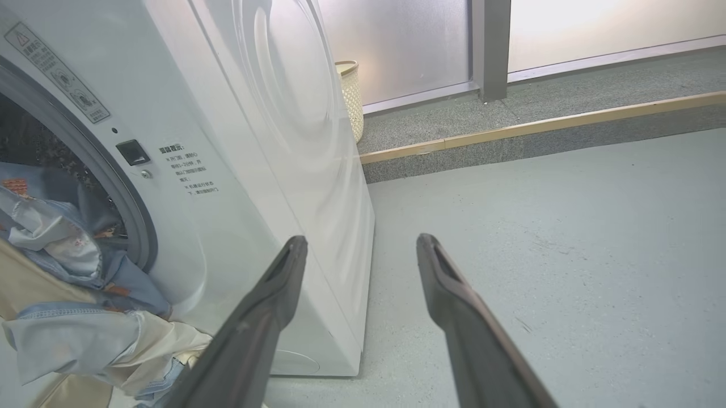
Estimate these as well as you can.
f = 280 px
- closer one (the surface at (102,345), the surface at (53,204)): The surface at (53,204).
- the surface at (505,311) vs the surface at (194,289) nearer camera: The surface at (194,289).
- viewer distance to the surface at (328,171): 46.7 centimetres.
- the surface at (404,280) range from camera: 66.2 centimetres.
